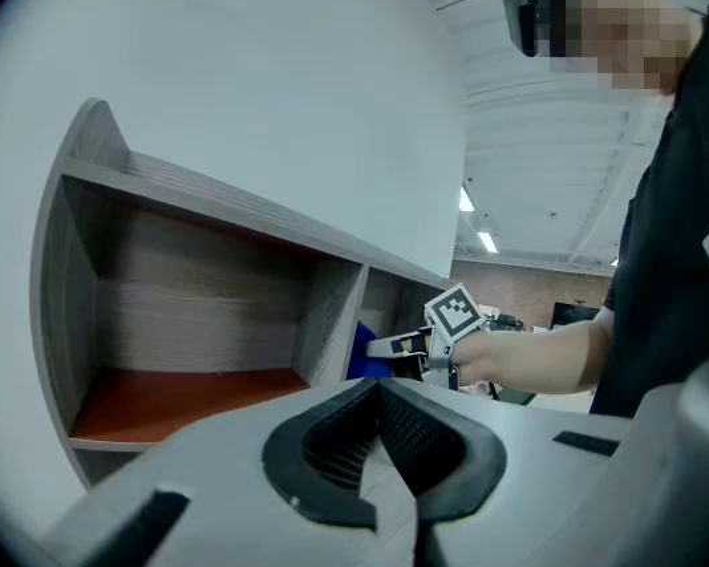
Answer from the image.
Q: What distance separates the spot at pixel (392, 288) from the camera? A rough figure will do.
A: approximately 54cm
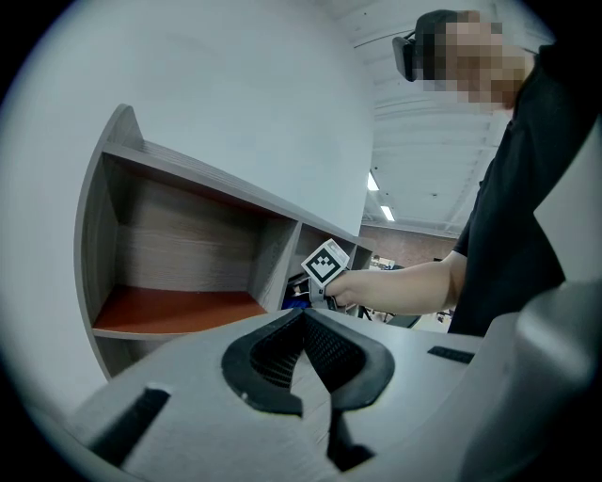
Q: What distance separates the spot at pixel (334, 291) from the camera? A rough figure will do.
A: approximately 27cm
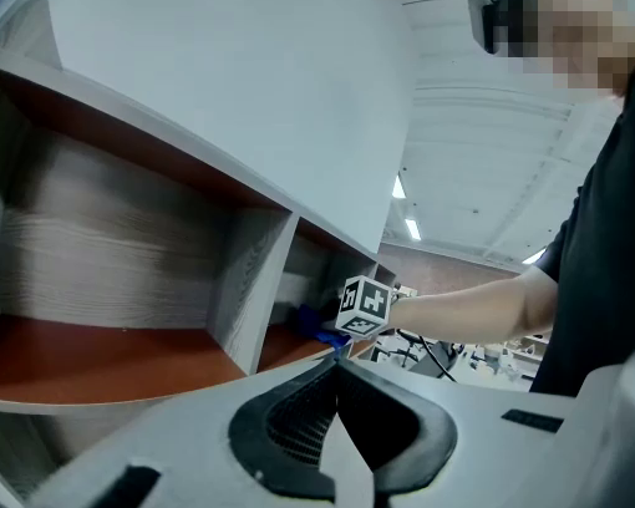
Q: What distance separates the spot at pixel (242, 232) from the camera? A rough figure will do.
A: approximately 26cm
